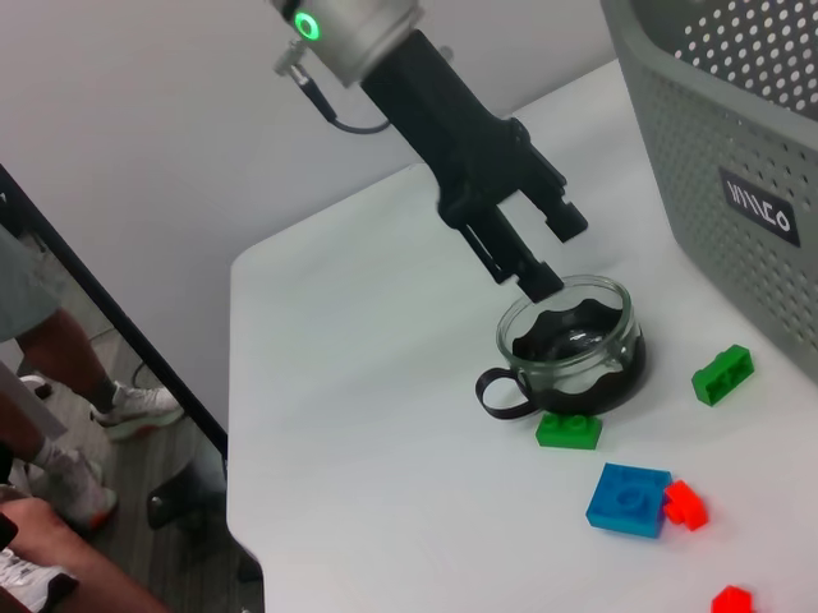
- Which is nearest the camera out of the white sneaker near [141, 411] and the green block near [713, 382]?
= green block
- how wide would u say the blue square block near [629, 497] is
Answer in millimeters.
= 31
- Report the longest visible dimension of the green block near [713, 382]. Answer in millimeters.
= 34
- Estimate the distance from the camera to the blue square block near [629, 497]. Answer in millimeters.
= 360
